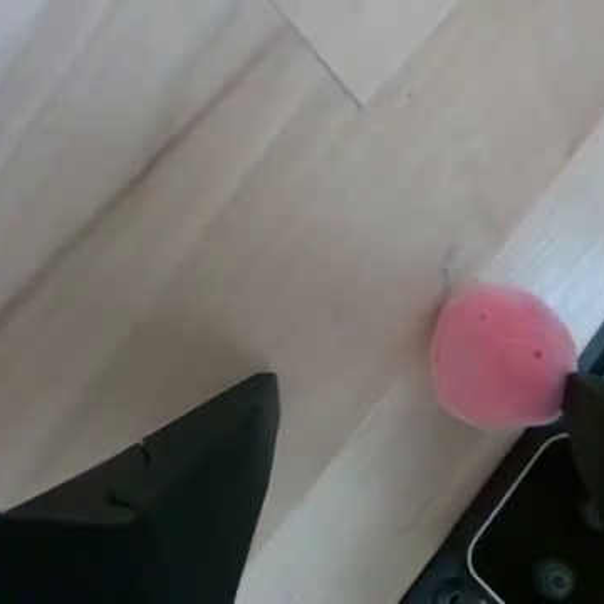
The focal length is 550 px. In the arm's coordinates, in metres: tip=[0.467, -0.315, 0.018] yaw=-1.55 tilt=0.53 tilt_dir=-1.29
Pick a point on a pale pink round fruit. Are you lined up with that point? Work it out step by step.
Pale pink round fruit: pixel (504, 356)
Spot straight below the gripper: (388, 380)
Gap right in the picture ≈ 0.013 m
Gap up in the picture ≈ 0.010 m
Picture right, in the arm's axes = (cos(yaw), sin(yaw)) = (cos(-1.55), sin(-1.55)) = (0.021, -1.000)
Picture up, in the arm's axes = (-sin(yaw), cos(yaw)) = (1.000, 0.021)
Move = gap right * picture right + gap up * picture up = 0.013 * (0.021, -1.000) + 0.010 * (1.000, 0.021) = (0.010, -0.013) m
Goal = tip + move = (0.467, -0.315) + (0.010, -0.013) = (0.477, -0.328) m
Length of the move = sqrt(0.010^2 + (-0.013)^2) = 0.016 m
Lined up (within 0.02 m)? 0.016 < 0.02, so yes
